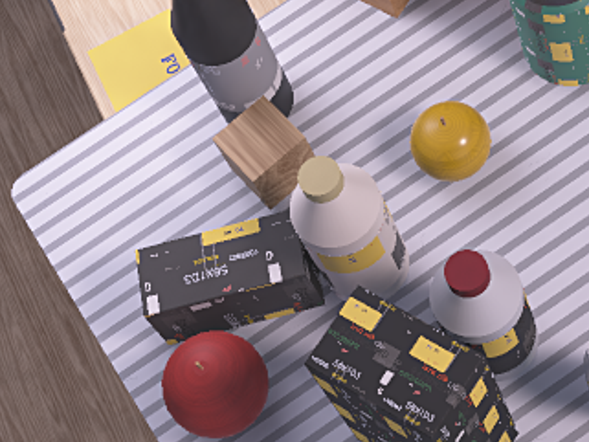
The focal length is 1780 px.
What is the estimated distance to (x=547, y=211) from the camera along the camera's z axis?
1.343 m

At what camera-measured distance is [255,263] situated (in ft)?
4.315

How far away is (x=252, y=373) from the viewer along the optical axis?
1.287 meters

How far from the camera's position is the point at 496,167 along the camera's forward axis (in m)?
1.368

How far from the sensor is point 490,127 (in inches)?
54.48

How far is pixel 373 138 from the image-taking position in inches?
55.32

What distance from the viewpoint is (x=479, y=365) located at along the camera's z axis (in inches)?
44.61

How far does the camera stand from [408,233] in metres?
1.364
